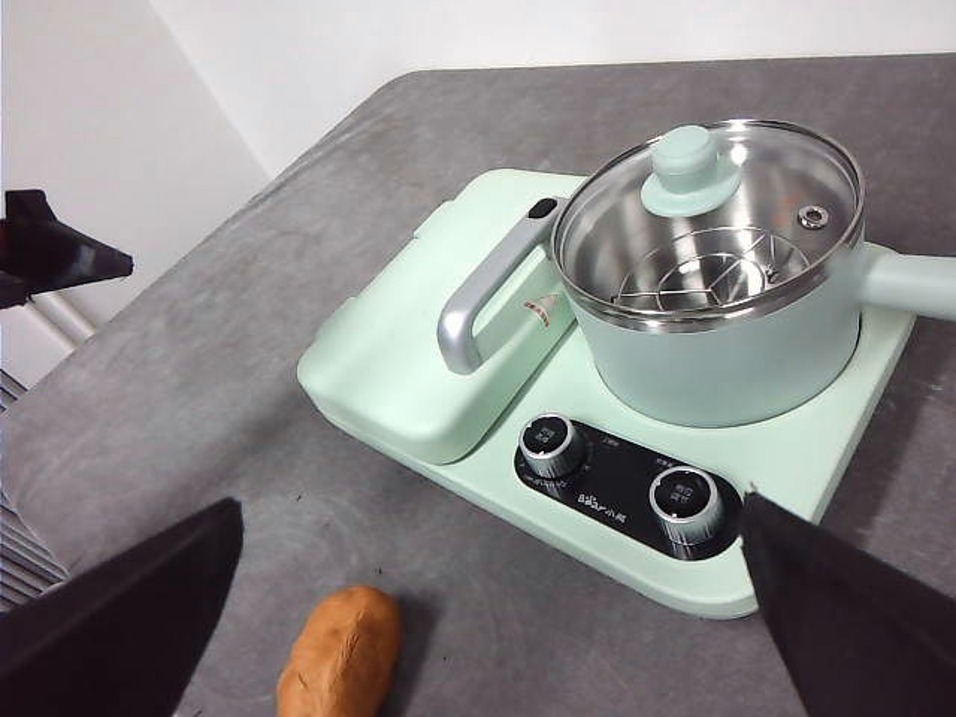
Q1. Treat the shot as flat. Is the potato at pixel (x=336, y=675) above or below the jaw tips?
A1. In the shot, the potato at pixel (x=336, y=675) is below the jaw tips.

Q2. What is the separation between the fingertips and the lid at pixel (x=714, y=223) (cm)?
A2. approx 27.1 cm

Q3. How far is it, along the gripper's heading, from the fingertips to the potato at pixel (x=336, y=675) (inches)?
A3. 6.8 in more.

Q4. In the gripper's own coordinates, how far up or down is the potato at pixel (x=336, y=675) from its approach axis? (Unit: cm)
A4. Move the gripper 21.9 cm down.

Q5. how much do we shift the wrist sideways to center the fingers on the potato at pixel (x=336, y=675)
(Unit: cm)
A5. It comes to 8.2 cm left.

